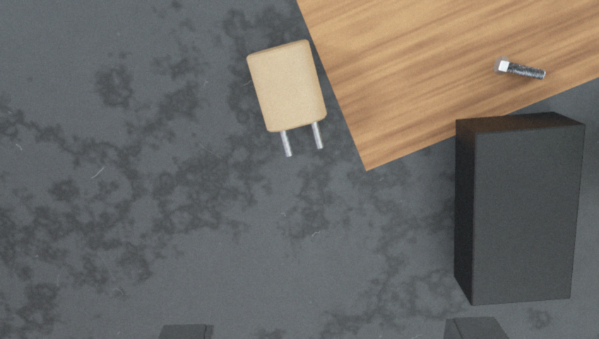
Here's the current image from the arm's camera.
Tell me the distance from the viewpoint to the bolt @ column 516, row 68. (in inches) 11.8 inches
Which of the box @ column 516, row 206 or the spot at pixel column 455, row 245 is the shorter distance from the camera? the box @ column 516, row 206
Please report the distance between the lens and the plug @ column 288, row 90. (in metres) 0.284 metres
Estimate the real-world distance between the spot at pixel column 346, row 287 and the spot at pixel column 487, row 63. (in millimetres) 169 millimetres
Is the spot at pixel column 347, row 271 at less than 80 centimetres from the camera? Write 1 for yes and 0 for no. 1
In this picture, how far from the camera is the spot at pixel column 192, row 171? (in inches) 12.7 inches
